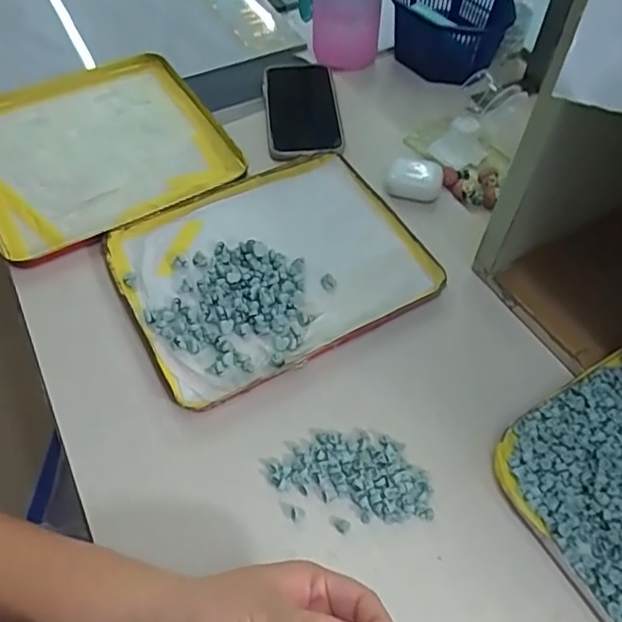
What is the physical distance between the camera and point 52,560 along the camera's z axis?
13.17 inches

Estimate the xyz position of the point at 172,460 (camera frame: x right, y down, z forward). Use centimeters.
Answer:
(-9.7, 10.5, 40.3)

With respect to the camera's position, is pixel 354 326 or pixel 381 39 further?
pixel 381 39

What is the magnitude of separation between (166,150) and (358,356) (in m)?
0.318

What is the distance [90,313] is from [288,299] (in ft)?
0.561

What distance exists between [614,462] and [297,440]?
0.708ft

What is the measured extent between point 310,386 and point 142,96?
0.426 metres

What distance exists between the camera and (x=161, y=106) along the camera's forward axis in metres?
0.659

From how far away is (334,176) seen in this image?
0.572m

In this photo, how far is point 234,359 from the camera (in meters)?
0.445

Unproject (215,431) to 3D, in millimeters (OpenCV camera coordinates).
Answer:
(-69, 87, 414)

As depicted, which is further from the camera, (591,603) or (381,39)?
(381,39)

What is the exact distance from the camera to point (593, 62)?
28.9 centimetres

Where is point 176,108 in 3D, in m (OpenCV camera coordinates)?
(-0.152, -0.230, 0.651)

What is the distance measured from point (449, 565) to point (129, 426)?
0.784 feet

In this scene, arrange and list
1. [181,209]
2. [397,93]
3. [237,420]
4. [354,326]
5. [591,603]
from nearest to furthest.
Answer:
[591,603] → [237,420] → [354,326] → [181,209] → [397,93]

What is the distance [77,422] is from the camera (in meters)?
0.425

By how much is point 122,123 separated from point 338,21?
29.1 centimetres

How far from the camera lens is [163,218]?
21.22 inches

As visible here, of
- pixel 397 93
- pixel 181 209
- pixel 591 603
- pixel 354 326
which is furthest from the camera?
pixel 397 93

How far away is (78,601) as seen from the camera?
313mm

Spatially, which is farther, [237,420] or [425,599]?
[237,420]

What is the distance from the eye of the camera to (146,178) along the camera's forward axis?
1.944 feet
